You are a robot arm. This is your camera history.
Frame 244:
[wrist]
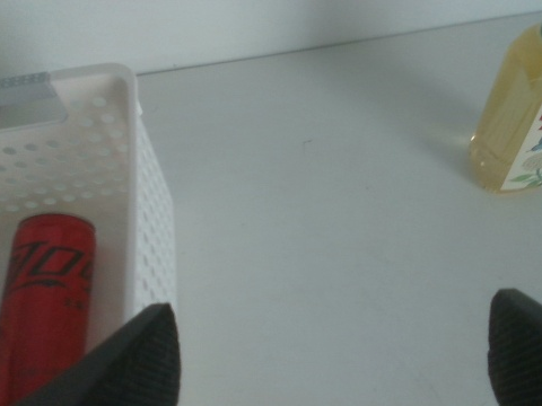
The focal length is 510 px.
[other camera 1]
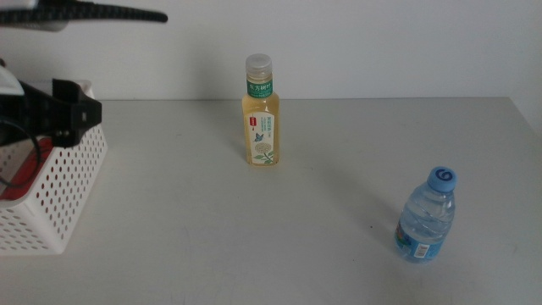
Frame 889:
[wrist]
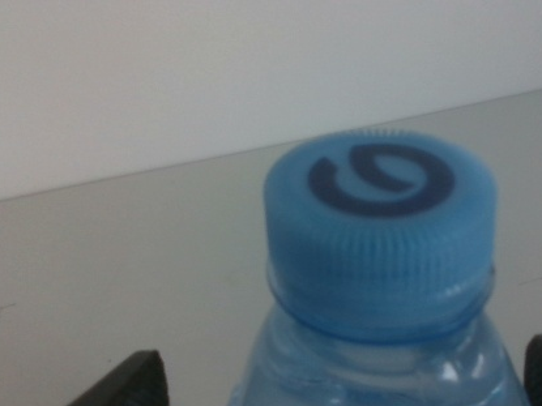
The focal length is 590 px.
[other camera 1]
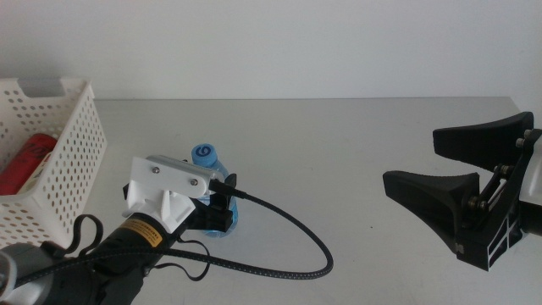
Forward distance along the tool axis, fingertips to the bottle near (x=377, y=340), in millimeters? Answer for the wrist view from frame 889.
145 millimetres
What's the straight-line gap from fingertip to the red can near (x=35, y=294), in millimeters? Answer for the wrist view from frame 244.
270 millimetres
